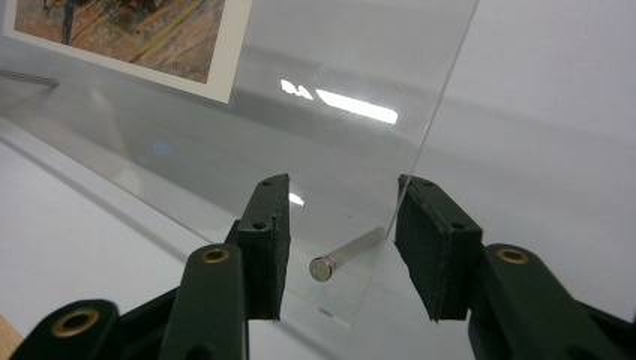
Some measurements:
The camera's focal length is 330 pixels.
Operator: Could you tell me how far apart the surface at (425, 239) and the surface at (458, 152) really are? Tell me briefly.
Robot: ~4.7 in
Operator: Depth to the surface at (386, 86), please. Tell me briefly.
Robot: The surface at (386, 86) sits about 8.9 in away.
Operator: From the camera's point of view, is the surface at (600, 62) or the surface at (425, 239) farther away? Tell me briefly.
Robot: The surface at (600, 62).
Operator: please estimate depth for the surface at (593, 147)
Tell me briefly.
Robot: Roughly 6.9 in from the viewpoint.
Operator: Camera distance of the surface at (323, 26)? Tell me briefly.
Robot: Estimated at 10.9 in.
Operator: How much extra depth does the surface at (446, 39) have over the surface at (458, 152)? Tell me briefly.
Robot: I'd say 2.4 in.
